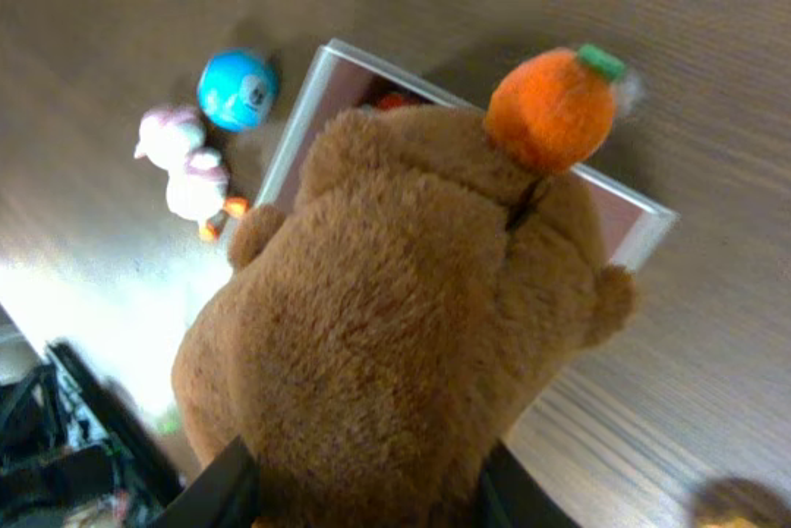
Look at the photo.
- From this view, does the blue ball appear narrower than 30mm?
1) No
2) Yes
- 1
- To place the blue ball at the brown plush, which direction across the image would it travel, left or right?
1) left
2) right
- 2
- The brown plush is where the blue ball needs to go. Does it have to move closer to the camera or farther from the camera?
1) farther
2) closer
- 2
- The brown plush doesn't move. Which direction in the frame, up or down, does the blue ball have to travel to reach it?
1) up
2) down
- 2
